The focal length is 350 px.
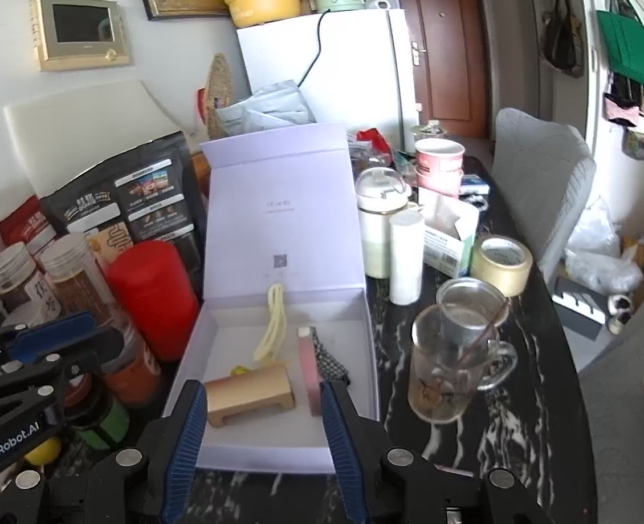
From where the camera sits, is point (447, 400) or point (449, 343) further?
point (449, 343)

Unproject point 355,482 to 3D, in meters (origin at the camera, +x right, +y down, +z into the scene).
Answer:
(0.010, 0.055, 0.076)

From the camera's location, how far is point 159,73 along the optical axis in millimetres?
690

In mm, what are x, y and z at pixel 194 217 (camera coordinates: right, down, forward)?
(-189, -69, 497)

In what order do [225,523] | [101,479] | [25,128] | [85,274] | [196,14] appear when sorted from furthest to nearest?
[196,14] → [25,128] → [85,274] → [225,523] → [101,479]

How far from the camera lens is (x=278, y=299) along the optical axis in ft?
1.496

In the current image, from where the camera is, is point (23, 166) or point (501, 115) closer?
point (23, 166)

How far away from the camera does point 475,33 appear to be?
290.8 centimetres

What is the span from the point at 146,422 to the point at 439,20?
4.060 metres

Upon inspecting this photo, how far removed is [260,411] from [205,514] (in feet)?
0.452

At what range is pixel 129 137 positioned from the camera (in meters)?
0.579

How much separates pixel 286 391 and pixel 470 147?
12.007ft

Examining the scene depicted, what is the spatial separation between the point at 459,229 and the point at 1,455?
55.4 cm

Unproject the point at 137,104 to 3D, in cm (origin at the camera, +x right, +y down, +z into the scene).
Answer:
(-36.3, -33.9, 60.2)

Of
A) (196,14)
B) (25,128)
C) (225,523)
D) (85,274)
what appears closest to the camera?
(225,523)

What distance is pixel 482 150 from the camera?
3245mm

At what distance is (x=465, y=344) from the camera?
33.5cm

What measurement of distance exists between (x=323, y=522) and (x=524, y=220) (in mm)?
697

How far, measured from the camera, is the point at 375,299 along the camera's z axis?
52.4 centimetres

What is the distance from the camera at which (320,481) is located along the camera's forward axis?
30.3 centimetres

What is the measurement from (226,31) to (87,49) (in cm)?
69.2

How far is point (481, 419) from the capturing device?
33.9 centimetres

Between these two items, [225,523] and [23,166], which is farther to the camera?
[23,166]
